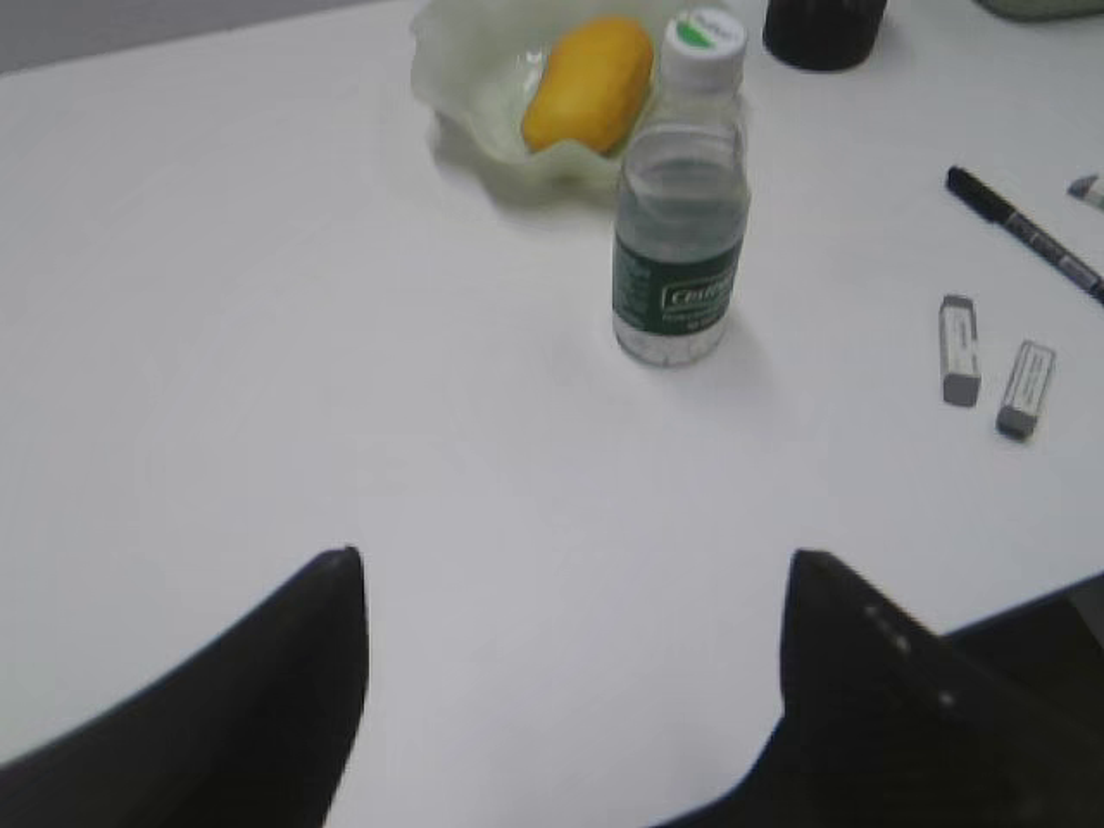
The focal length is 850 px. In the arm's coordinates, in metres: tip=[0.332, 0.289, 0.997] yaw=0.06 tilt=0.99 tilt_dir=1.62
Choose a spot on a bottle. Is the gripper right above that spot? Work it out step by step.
Bottle: pixel (682, 207)
Spot straight below the gripper: below the image
Offset right in the image ≈ 0.052 m
Offset up in the image ≈ 0.223 m
Image right, in the arm's axes = (cos(yaw), sin(yaw)) = (cos(0.06), sin(0.06)) = (0.998, 0.060)
Image up, in the arm's axes = (-sin(yaw), cos(yaw)) = (-0.060, 0.998)
Move = offset right * image right + offset up * image up = 0.052 * (0.998, 0.060) + 0.223 * (-0.060, 0.998) = (0.039, 0.226) m
New position = tip + move = (0.332, 0.289) + (0.039, 0.226) = (0.371, 0.515) m
Length of the move = sqrt(0.039^2 + 0.226^2) = 0.229 m
Lined up (within 0.02 m)? 0.229 >= 0.02, so no
